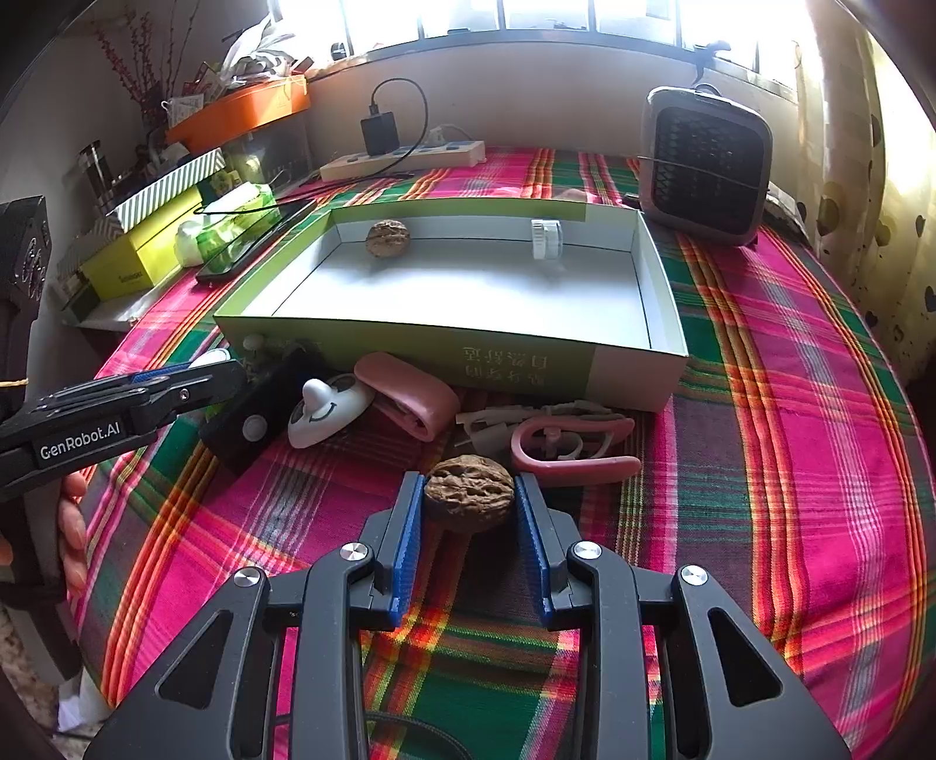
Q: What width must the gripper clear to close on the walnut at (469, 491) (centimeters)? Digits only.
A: 2.8
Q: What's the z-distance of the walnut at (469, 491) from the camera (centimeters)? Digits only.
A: 10.8
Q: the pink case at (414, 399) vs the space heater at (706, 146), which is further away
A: space heater
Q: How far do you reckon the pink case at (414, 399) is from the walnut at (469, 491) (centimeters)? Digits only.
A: 4.4
